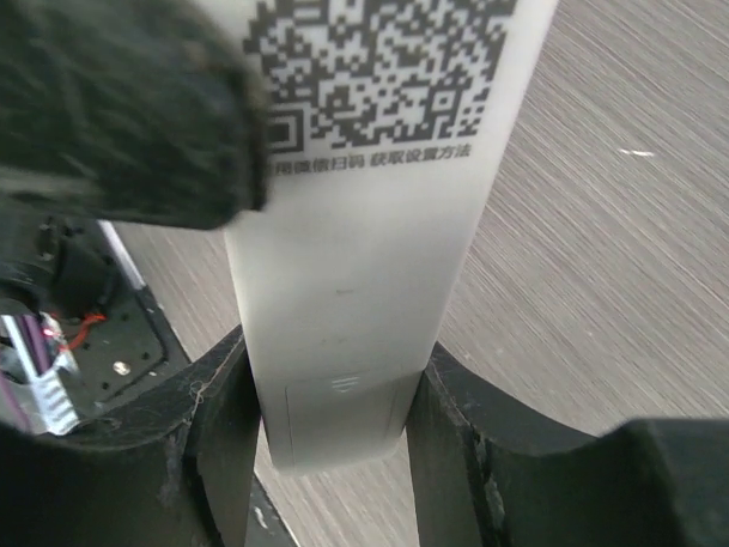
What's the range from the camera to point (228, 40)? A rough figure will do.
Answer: Around 2 inches.
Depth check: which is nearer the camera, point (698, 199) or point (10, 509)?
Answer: Point (10, 509) sits closer.
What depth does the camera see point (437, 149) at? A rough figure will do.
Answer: Its depth is about 3 inches.
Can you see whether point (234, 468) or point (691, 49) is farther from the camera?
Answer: It would be point (691, 49).
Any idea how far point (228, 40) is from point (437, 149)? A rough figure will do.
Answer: Best guess: 1 inch.
